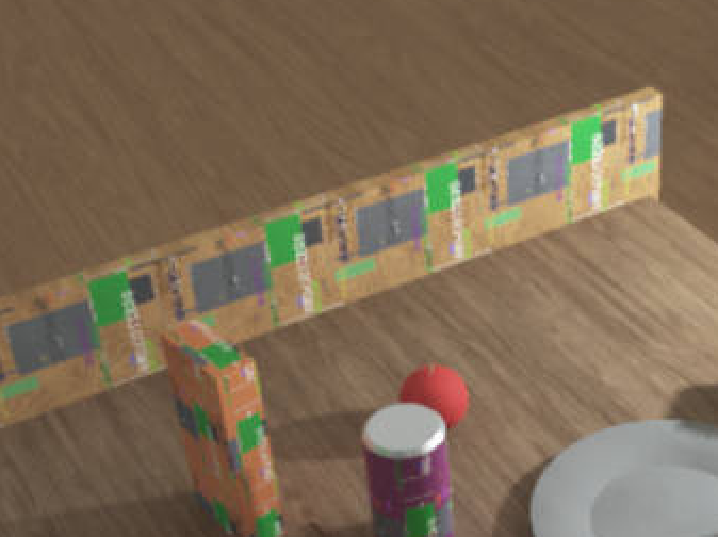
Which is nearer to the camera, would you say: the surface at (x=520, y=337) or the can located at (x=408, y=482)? can located at (x=408, y=482)
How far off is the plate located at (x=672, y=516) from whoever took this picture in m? 1.21
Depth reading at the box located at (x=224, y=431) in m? 1.17
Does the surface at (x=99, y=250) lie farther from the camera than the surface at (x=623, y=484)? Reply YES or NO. YES
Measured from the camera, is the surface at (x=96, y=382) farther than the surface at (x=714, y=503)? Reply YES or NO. YES
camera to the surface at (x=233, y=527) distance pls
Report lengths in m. 1.24
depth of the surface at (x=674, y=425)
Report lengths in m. 1.30
